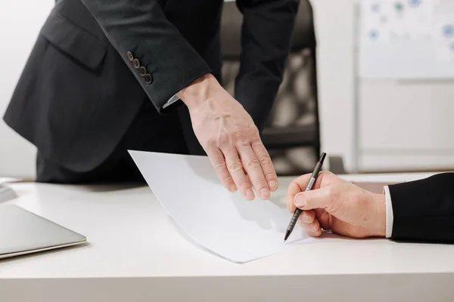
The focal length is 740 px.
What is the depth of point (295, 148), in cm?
216.0
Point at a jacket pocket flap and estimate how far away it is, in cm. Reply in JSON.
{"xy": [73, 40], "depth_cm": 149.4}
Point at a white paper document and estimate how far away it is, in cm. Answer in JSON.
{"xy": [216, 208], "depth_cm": 120.2}
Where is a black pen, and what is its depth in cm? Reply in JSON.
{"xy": [307, 189], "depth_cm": 113.4}
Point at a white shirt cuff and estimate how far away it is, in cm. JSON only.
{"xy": [388, 212], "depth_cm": 108.2}
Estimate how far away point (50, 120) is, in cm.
150.8
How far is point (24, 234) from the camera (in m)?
1.079
